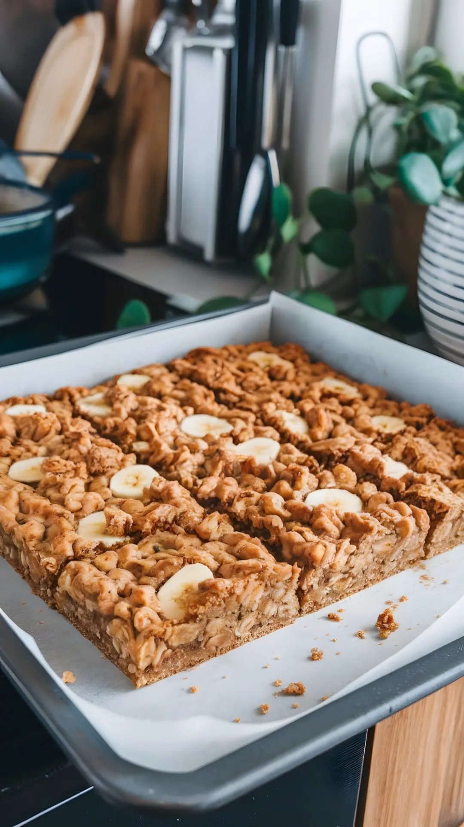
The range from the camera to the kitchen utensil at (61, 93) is 1.22 m.
